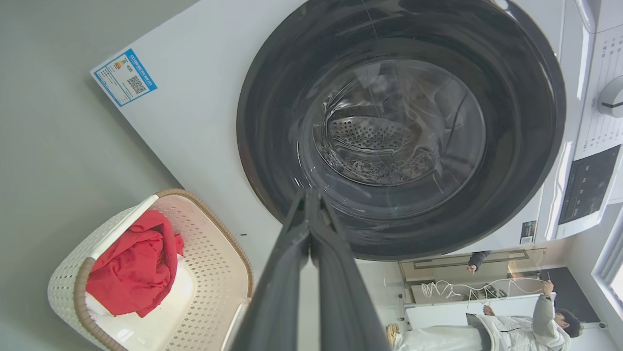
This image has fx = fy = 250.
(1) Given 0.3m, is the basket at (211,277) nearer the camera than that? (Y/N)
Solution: N.
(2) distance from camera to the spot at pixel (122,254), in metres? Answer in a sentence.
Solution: The spot at pixel (122,254) sits about 0.340m away.
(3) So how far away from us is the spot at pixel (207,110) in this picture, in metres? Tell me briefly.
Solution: 0.415m.
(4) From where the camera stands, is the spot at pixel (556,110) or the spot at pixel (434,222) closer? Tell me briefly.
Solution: The spot at pixel (556,110), I think.
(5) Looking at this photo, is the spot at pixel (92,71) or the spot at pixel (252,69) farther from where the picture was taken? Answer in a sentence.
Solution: My answer is the spot at pixel (92,71).
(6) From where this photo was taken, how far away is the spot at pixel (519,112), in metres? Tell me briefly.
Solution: 0.316m from the camera.
